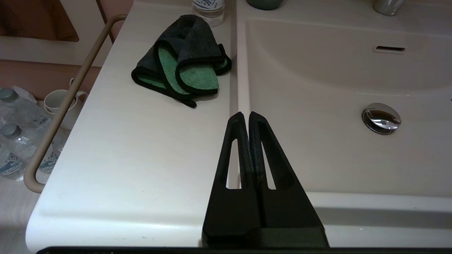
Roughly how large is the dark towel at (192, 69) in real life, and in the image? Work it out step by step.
Actual size ~ 12.8 cm
Endpoints: (156, 40), (217, 90)
Size in pixels = sqrt((217 - 156)**2 + (90 - 40)**2) = 79 px
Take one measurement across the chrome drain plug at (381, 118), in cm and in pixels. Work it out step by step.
Actual size ~ 6.5 cm
Endpoints: (367, 107), (395, 129)
Size in pixels = sqrt((395 - 367)**2 + (129 - 107)**2) = 36 px
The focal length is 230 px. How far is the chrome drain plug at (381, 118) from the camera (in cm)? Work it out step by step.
Distance = focal length * actual size / size in pixels = 230 * 6.5 / 36 = 41.5 cm
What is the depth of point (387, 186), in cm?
35.8
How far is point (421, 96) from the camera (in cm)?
47.4
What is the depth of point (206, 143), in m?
0.32
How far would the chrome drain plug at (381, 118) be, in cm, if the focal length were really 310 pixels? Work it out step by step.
Distance = focal length * actual size / size in pixels = 310 * 6.5 / 36 = 56.0 cm
